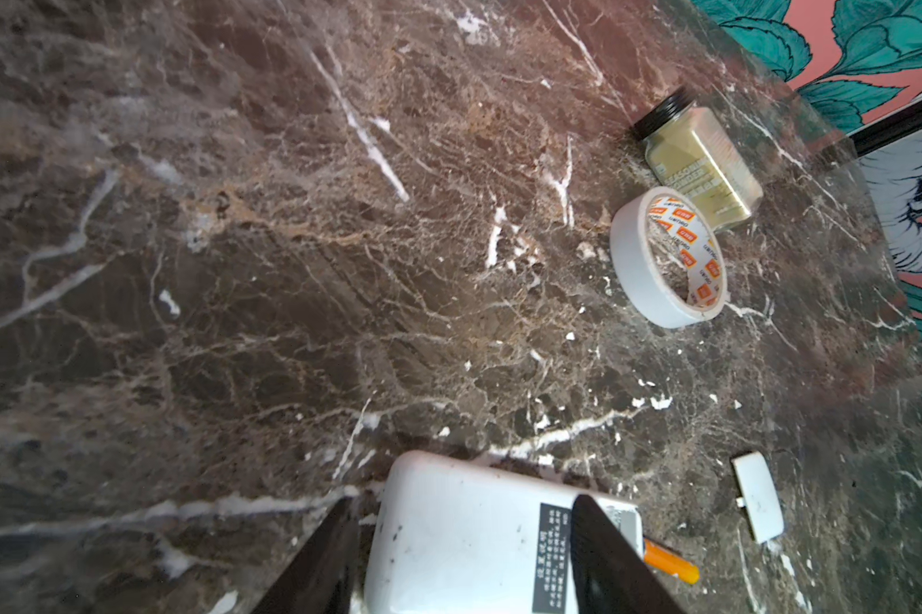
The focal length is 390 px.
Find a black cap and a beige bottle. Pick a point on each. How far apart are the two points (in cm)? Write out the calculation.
Black cap: pixel (678, 101), depth ≈ 29.1 cm
Beige bottle: pixel (693, 156), depth ≈ 29.0 cm
Difference across the image ≈ 4.1 cm
Depth difference = 29.1 - 29.0 = 0.1 cm
Distance = √(difference across the image² + depth difference²) = √(4.1² + 0.1²) = 4.1 cm
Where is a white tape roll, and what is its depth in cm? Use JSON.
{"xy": [678, 310], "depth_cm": 24.5}
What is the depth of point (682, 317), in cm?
25.2
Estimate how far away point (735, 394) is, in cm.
28.9
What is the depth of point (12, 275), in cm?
12.2
